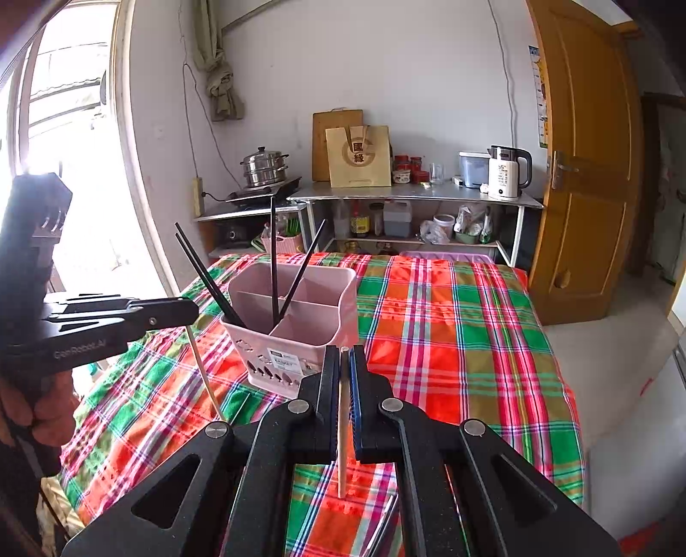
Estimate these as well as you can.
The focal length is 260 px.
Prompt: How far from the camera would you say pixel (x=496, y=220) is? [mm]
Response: The camera is 1300 mm from pixel (x=496, y=220).

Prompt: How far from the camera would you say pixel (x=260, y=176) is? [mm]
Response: The camera is 1311 mm from pixel (x=260, y=176).

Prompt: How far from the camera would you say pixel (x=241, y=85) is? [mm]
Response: The camera is 1289 mm from pixel (x=241, y=85).

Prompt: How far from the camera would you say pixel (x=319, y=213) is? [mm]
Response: The camera is 1342 mm from pixel (x=319, y=213).

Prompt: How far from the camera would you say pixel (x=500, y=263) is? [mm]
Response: The camera is 1249 mm from pixel (x=500, y=263).

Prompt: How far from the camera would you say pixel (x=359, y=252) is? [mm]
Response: The camera is 1656 mm from pixel (x=359, y=252).

